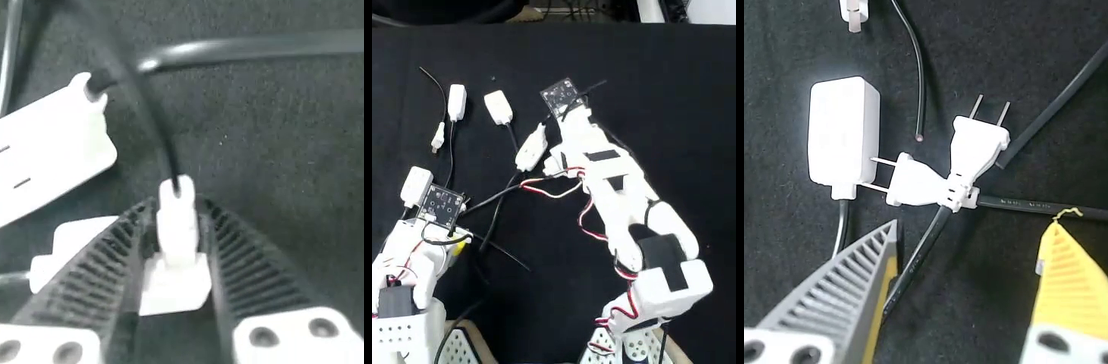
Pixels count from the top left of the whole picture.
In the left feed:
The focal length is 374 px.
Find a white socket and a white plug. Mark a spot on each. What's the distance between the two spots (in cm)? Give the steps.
White socket: at (30, 161), depth ≈ 11.7 cm
White plug: at (178, 237), depth ≈ 11.5 cm
Difference across the image ≈ 5.2 cm
Depth difference = 11.7 − 11.5 = 0.2 cm
Straight-line distance = √(difference across the image² + depth difference²) = √(5.2² + 0.2²) = 5.2 cm
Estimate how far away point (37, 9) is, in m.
0.145
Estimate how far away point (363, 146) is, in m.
0.161
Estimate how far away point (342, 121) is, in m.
0.161
